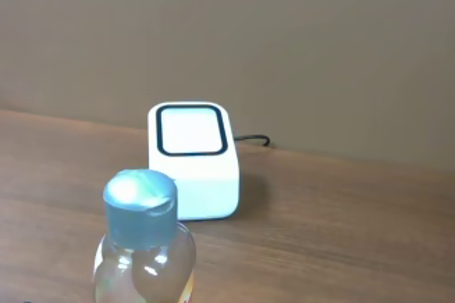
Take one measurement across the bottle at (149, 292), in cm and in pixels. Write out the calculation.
Physical span ≈ 4.3 cm
Edges: (93, 293), (191, 292)
Apparent span = sqrt((191 - 93)^2 + (293 - 292)^2) = 98 px
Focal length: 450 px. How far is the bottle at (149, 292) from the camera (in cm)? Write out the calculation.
Depth = focal length * physical span / apparent span = 450 * 4.3 / 98 = 19.7 cm
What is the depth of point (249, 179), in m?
0.550
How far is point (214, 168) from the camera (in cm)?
45.0
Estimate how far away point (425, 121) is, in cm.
58.7
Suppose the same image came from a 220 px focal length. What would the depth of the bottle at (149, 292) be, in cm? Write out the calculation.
Depth = focal length * physical span / apparent span = 220 * 4.3 / 98 = 9.7 cm
